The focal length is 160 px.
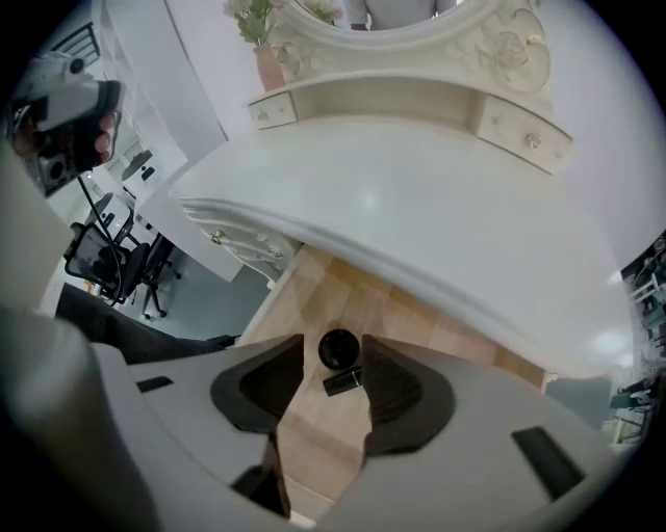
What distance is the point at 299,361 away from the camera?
0.098 metres

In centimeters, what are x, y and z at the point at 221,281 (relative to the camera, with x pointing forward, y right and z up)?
(98.9, -81.0, -12.9)

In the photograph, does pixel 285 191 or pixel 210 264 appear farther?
pixel 210 264

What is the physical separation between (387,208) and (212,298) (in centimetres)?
126.3

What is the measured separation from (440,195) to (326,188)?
91 millimetres

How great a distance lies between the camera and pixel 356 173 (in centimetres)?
13.0

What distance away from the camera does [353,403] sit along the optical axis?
13.5cm

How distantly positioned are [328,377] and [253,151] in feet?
1.220

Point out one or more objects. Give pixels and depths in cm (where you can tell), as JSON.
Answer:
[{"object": "round black makeup pot", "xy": [338, 349]}, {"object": "drawer floor", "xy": [311, 437]}, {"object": "small black stick", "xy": [342, 382], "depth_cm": 13.8}]

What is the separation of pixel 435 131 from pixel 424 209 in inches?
7.06

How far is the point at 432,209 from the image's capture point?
0.311 feet

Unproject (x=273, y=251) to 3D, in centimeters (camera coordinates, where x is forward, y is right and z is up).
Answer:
(22.2, -8.9, 1.6)

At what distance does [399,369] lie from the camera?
0.223 feet

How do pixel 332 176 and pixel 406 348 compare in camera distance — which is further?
pixel 332 176

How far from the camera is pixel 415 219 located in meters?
0.093

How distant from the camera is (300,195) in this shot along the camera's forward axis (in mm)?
128

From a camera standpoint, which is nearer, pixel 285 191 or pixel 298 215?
pixel 298 215

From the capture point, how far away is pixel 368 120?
0.212 metres
